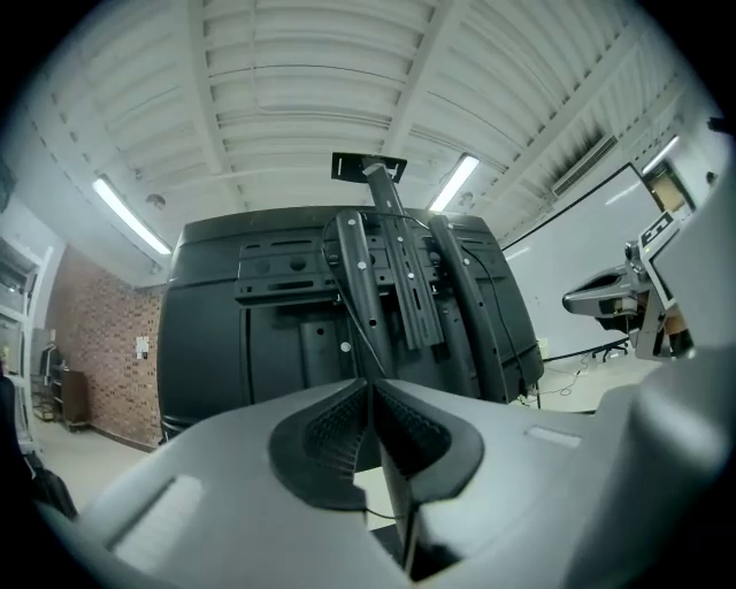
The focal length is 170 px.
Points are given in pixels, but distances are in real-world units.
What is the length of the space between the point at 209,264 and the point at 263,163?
5.021ft

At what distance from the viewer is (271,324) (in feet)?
1.098

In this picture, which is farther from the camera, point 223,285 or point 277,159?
point 277,159

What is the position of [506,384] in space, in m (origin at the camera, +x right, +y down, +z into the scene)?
(0.373, 0.242, 0.359)

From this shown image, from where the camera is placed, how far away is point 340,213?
311 mm

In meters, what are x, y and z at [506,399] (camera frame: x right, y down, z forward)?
(0.253, 0.191, 0.235)

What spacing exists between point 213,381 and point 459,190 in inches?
92.73

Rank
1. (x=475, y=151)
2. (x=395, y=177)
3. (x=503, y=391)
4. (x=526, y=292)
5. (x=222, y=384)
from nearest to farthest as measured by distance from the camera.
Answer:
1. (x=503, y=391)
2. (x=222, y=384)
3. (x=395, y=177)
4. (x=475, y=151)
5. (x=526, y=292)

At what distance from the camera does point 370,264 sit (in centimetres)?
27.7

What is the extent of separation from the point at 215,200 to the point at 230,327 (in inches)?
68.88

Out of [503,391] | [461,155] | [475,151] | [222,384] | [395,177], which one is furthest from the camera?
[475,151]

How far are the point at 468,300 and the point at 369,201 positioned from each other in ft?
6.406

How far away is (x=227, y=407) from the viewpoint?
253mm

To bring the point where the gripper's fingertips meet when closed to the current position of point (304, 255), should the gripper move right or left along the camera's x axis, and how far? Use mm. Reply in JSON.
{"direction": "left", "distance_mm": 125}

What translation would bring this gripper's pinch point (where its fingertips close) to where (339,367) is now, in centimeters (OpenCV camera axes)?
(-5.8, 8.1, 19.5)

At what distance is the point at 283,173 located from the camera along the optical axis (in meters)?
1.327

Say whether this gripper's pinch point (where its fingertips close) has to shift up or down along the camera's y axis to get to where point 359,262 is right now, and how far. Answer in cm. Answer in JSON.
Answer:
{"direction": "up", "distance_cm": 10.3}

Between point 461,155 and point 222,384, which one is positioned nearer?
point 222,384

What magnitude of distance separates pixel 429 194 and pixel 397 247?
202.0cm

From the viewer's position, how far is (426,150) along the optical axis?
139.3 centimetres

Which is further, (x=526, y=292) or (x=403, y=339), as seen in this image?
(x=526, y=292)

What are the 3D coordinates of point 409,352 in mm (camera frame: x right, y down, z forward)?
(88, 119, 340)

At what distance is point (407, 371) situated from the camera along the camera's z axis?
12.78 inches

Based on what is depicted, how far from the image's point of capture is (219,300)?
1.069ft

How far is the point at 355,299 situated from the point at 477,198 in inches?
116.10

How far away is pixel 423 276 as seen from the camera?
341 mm

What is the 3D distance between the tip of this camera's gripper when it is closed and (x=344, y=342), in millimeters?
221
